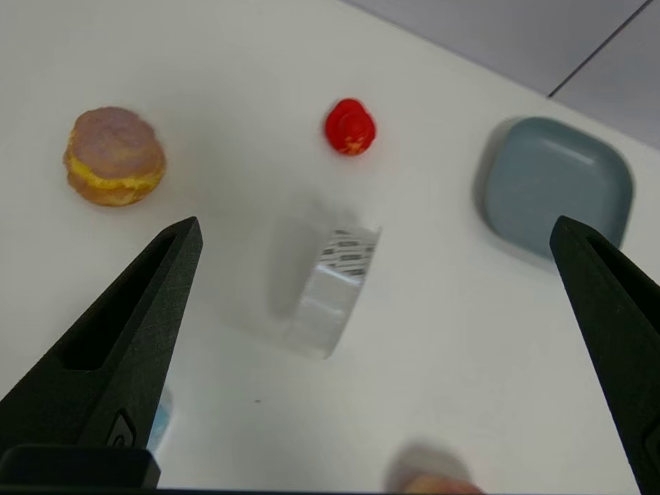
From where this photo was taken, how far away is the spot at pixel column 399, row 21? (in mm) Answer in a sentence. The spot at pixel column 399, row 21 lies at roughly 464 mm from the camera.
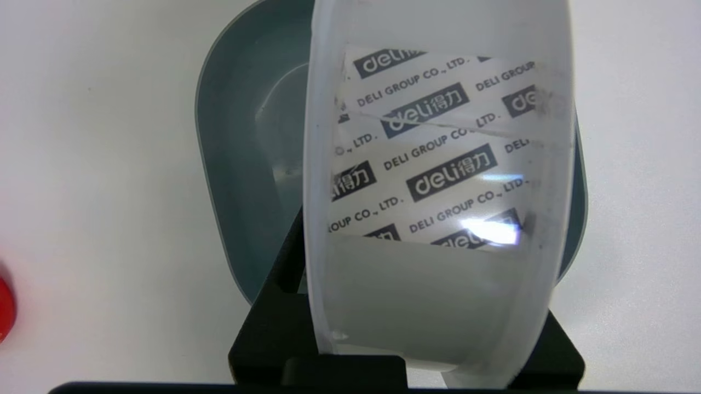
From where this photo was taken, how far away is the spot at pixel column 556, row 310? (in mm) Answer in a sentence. The spot at pixel column 556, row 310 lies at roughly 160 mm from the camera.
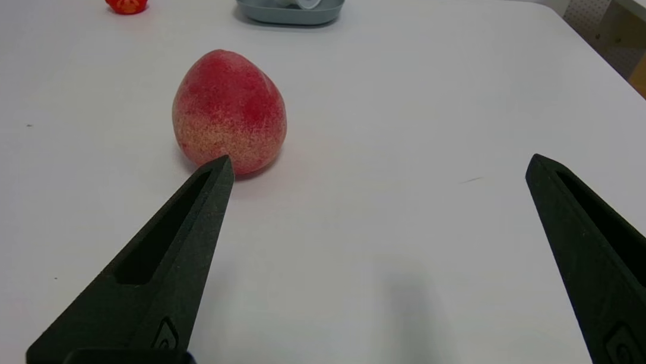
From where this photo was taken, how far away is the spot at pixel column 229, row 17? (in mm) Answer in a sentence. The spot at pixel column 229, row 17 lies at roughly 481 mm from the camera.
